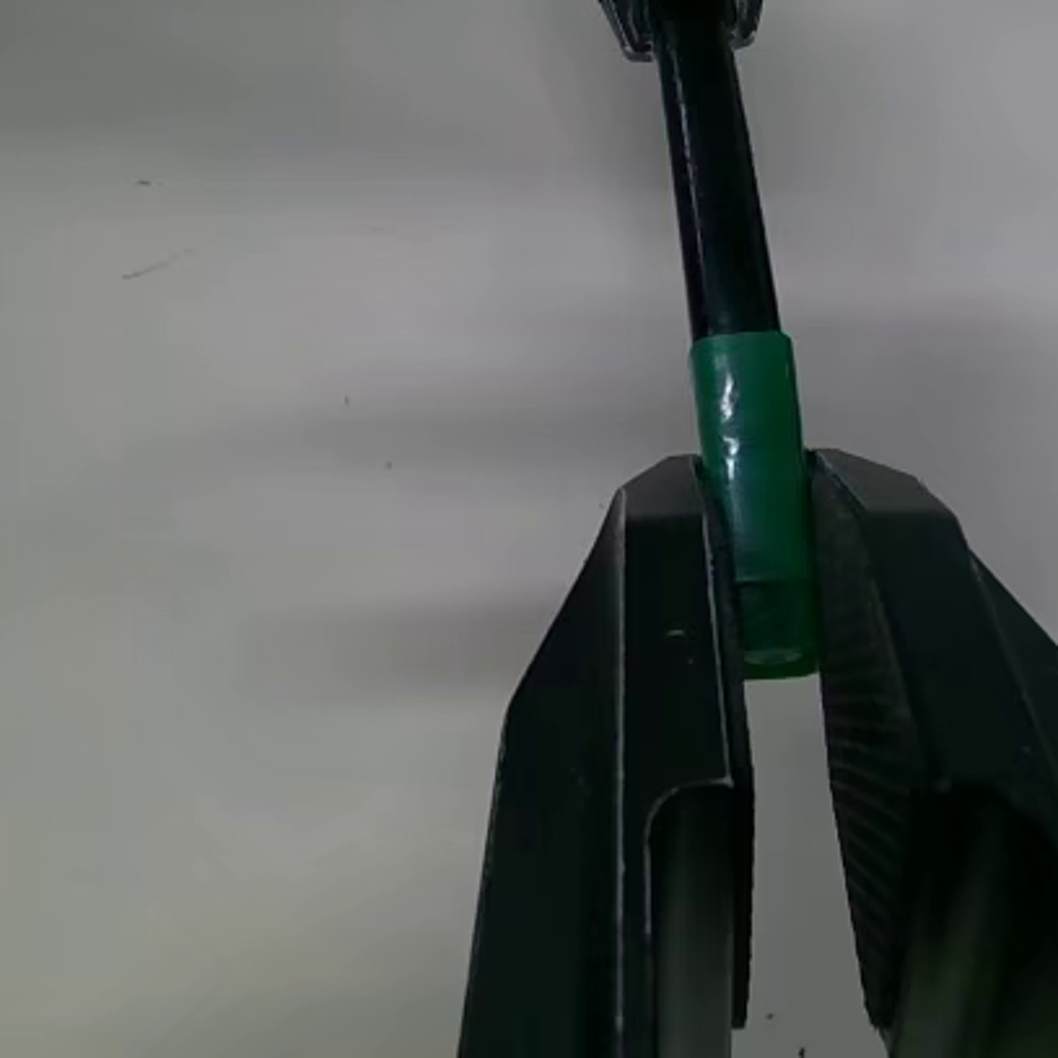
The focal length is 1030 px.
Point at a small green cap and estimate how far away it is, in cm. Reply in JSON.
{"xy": [745, 475], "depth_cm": 9.5}
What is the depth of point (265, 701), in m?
0.17
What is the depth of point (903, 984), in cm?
6.8
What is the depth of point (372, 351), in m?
0.20
